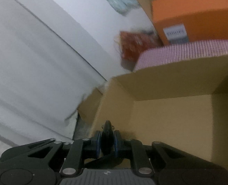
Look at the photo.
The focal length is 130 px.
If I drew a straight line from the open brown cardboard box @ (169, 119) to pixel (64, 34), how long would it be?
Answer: About 97.3 centimeters, straight-line.
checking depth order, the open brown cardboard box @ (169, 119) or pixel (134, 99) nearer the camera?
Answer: The open brown cardboard box @ (169, 119) is nearer the lens.
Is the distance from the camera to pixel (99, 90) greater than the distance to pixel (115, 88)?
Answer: yes
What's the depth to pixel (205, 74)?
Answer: About 19.2 centimeters.
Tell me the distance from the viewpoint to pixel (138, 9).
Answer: The camera is 106.9 centimeters from pixel (138, 9).
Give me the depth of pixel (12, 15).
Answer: That's 66.1 centimeters.
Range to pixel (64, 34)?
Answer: Around 91.2 centimeters.
